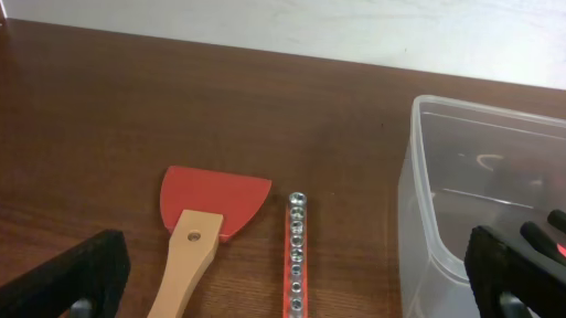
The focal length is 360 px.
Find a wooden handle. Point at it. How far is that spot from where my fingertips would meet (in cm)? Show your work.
Where the fingertips would meet: pixel (296, 246), depth ≈ 9.5 cm
Wooden handle: pixel (194, 235), depth ≈ 27.5 cm
Ahead = object depth - fingertip depth = 27.5 - 9.5 = 18.0 cm
Right of the fingertips ≈ -8.0 cm
Down from the fingertips ≈ 5.5 cm
Total distance = √(ahead² + right² + down²) = √(18.0² + (-8.0)² + 5.5²) = 20.5 cm
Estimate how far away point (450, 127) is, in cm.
33.2
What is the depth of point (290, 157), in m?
0.390
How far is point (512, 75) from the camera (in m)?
0.615
